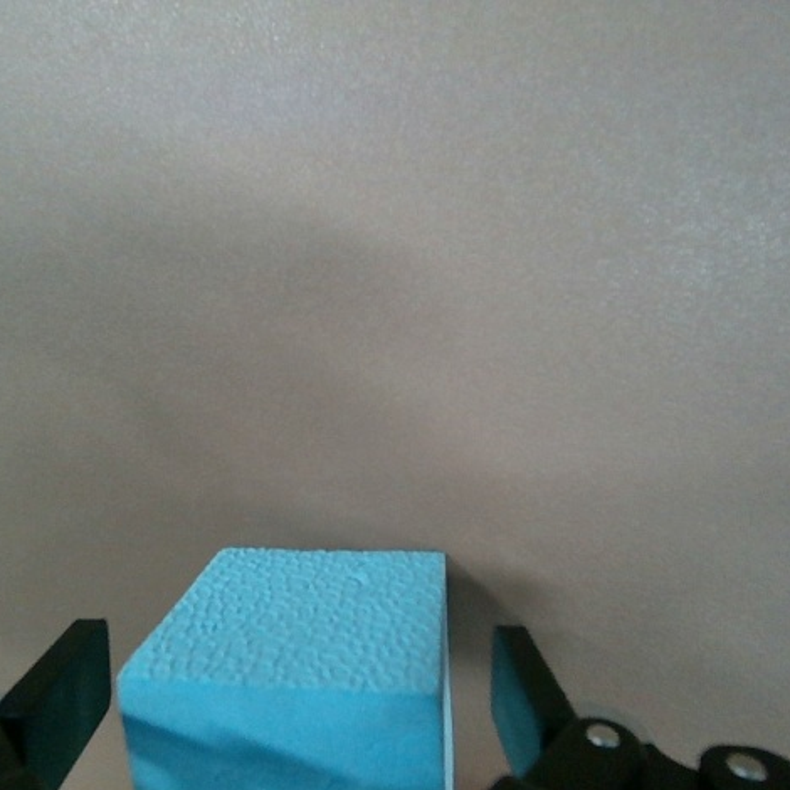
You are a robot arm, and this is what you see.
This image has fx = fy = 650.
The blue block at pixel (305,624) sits 40mm from the gripper's fingertips.
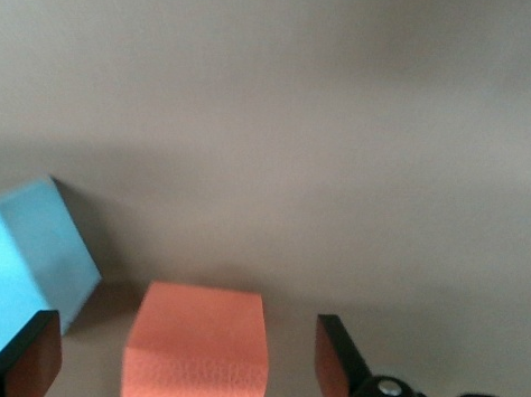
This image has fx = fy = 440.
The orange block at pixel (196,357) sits 13mm from the gripper's fingertips.
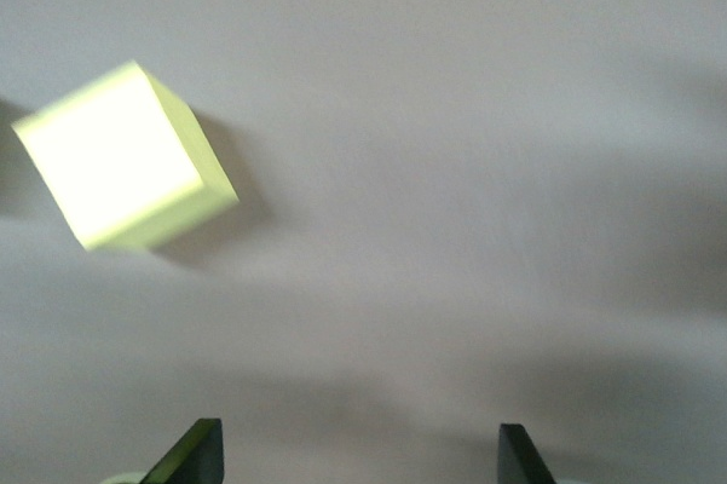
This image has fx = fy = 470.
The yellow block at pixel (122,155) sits 164mm from the gripper's fingertips.
